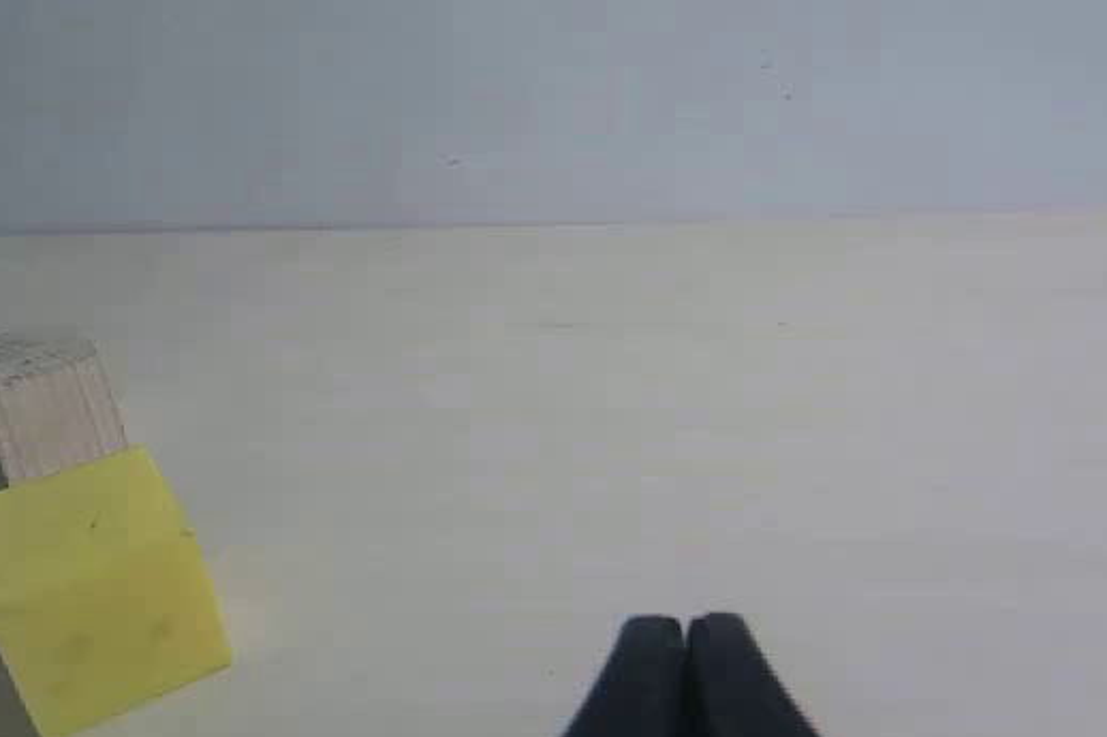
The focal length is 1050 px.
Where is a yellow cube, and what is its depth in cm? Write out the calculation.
Position in the image: (101, 592)
Edges: (51, 475), (134, 704)
Apparent size = √((134 - 51)² + (704 - 475)²) = 244 px
Actual size ≈ 8.2 cm
Distance from the camera = focal length × actual size / apparent size = 1050 × 8.2 / 244 = 35.3 cm
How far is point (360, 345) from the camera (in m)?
0.564
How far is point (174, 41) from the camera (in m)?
0.637
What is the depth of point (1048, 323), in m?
0.580
